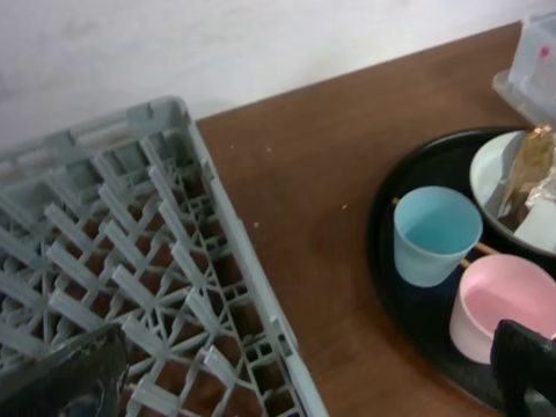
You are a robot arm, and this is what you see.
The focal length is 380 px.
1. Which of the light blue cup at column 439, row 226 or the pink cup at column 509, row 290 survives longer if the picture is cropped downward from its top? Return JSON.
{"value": "the pink cup"}
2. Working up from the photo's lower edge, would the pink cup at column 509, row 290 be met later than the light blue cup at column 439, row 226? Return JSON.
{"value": "no"}
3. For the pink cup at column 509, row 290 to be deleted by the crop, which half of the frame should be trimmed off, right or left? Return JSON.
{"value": "right"}
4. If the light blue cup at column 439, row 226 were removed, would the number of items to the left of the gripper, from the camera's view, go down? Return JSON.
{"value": "no"}
